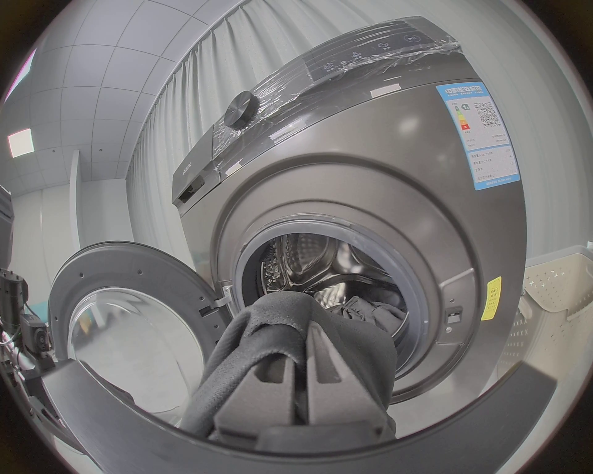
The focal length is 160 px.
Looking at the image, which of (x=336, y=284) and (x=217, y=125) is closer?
(x=217, y=125)

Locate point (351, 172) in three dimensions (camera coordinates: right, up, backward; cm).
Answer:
(5.7, 6.6, -15.5)

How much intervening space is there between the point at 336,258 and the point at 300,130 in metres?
0.388

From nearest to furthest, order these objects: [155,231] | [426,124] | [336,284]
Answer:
1. [426,124]
2. [336,284]
3. [155,231]

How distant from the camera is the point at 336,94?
13.2cm

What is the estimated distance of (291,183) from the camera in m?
0.193

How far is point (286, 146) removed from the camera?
17.5cm

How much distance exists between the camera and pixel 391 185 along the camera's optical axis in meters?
0.139

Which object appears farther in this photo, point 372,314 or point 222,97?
point 222,97

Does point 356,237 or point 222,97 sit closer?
point 356,237

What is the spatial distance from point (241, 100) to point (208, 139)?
0.102 metres

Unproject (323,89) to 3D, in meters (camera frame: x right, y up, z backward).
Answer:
(0.029, 0.160, -0.135)

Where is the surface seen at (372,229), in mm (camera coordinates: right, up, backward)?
(81, 8, -161)

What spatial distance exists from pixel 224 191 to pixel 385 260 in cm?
25.0

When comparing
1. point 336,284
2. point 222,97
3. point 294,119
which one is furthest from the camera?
point 222,97

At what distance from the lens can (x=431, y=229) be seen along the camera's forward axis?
130mm

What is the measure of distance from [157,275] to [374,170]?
0.368m

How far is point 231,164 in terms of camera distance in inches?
8.66

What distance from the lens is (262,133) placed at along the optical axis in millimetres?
183

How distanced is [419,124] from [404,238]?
11.4cm

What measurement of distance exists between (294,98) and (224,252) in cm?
27.2

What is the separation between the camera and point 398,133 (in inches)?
4.70

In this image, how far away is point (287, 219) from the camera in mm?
204
